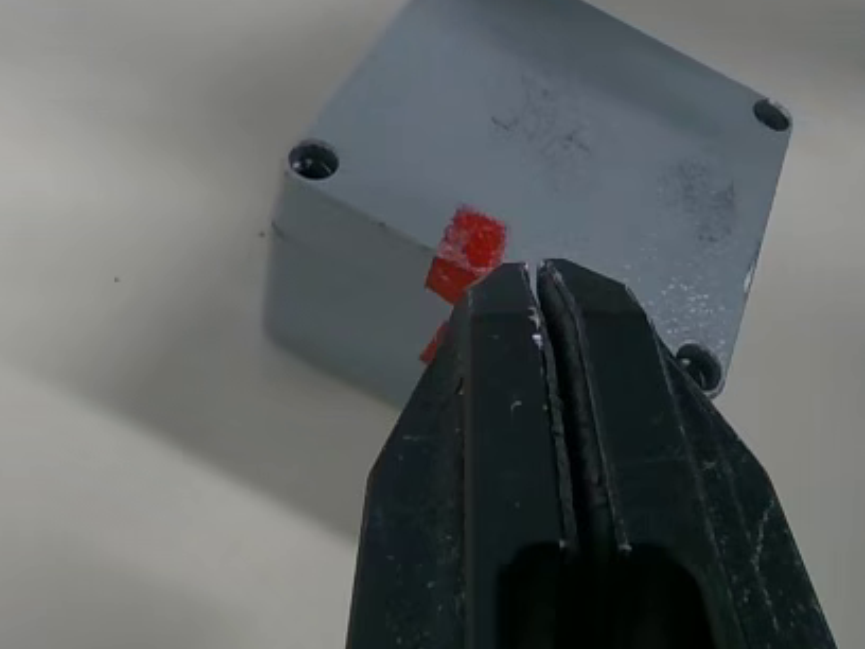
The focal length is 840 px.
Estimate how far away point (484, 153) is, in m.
0.139
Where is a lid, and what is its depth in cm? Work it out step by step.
Pixel: (558, 141)
Edges: (367, 58), (758, 254)
Apparent size = √((758 − 367)² + (254 − 58)²) = 437 px
Physical size ≈ 7.5 cm
Depth = focal length × physical size ÷ apparent size = 840 × 7.5 ÷ 437 = 14.4 cm
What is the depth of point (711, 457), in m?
0.063
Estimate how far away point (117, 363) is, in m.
0.155
